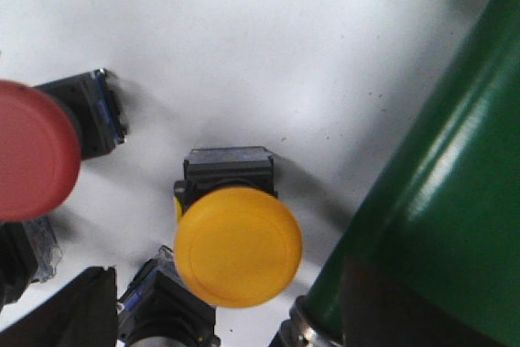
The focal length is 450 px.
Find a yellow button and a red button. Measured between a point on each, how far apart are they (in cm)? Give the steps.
Yellow button: pixel (238, 243), depth: about 13.0 cm
Red button: pixel (8, 146), depth: about 12.0 cm
Gap in the image plane: about 6.7 cm
Depth gap = 13.0 - 12.0 = 1.0 cm
Total distance = sqrt(gap in the image plane^2 + depth gap^2) = sqrt(6.7^2 + 1.0^2) = 6.8 cm
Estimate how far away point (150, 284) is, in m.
0.186
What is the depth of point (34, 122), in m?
0.118
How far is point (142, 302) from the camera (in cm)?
18.1
